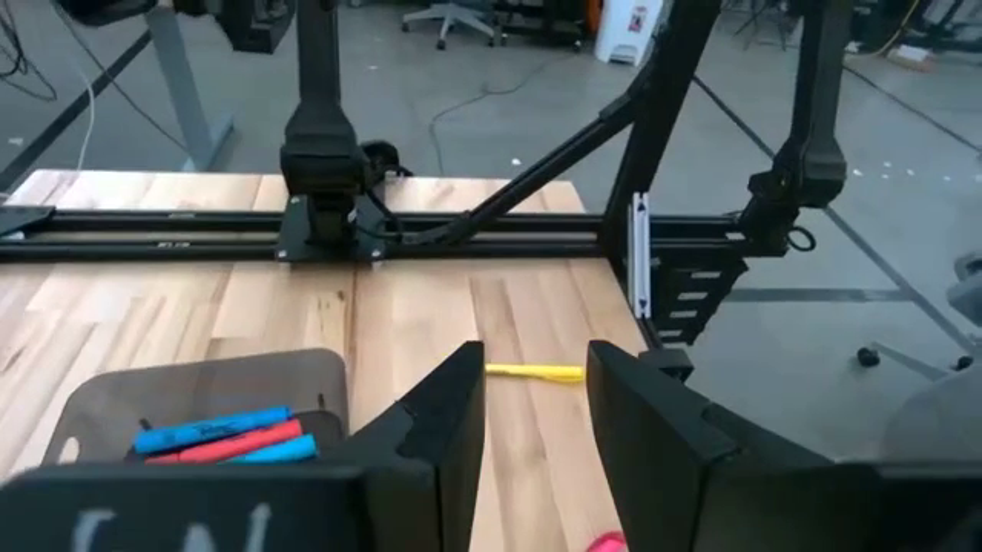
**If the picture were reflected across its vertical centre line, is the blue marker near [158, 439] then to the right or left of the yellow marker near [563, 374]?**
right

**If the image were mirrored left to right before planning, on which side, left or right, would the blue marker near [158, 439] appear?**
right

